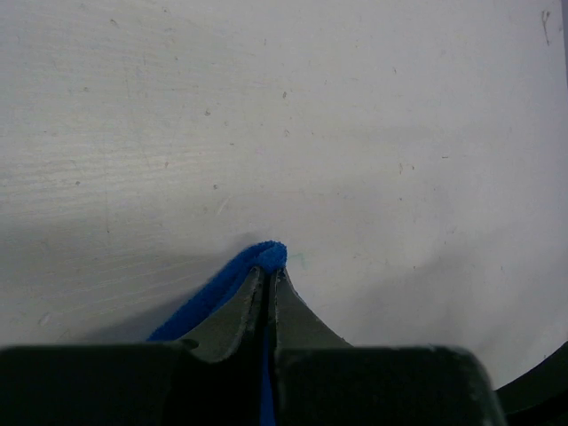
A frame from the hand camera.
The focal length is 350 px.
depth to the point at 210,256 - 14.2 centimetres
depth to the point at 115,18 - 12.1 centimetres
depth to the point at 162,161 - 13.1 centimetres
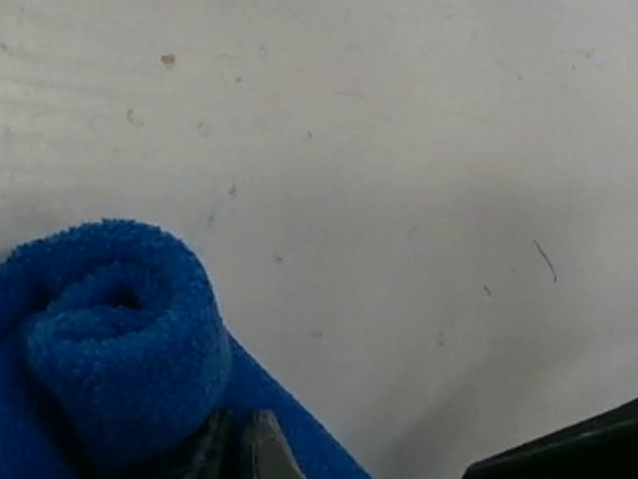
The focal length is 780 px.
depth to the point at 317,72 - 19.6 centimetres
depth to the point at 96,231 - 12.3 centimetres
depth to the point at 243,52 - 17.7 centimetres
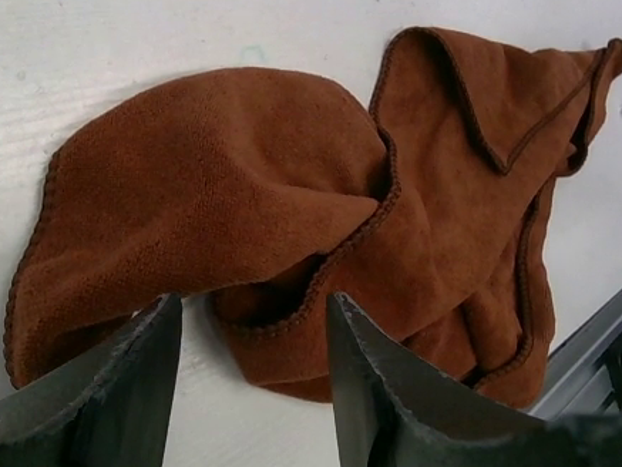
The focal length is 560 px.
depth to the point at 567,144 - 39.3 centimetres
depth to the point at 302,358 - 21.4 centimetres
depth to the point at 261,40 - 25.5 centimetres
